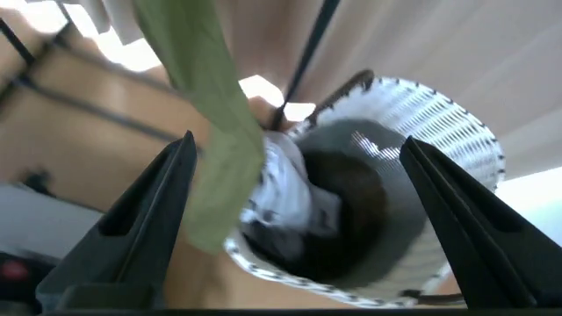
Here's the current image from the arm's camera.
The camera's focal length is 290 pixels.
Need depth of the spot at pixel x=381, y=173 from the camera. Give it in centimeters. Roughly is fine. 80 centimeters
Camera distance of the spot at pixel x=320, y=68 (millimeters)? 806 millimeters
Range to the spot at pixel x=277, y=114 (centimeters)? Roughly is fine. 91 centimeters
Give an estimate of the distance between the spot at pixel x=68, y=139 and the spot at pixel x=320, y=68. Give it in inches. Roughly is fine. 28 inches
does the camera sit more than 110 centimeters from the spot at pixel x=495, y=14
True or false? false
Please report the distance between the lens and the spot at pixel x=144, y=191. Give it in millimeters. 137 millimeters
